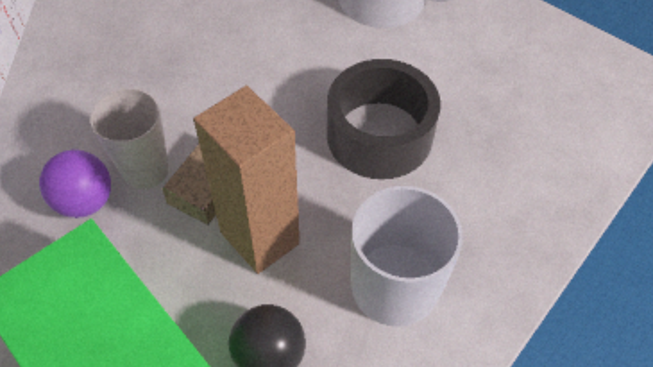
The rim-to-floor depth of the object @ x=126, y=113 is 7.5 cm.
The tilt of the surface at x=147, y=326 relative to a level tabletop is 0°.
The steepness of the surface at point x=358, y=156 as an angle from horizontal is 90°.
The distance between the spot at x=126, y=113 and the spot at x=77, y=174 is 7.0 cm.
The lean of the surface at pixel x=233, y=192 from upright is 0°.
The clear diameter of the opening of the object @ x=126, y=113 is 5.2 cm.
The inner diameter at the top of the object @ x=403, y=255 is 7.2 cm.
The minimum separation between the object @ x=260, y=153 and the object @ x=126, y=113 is 6.9 cm.
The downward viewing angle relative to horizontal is 56°.
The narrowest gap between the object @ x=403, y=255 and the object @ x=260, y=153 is 4.8 cm.
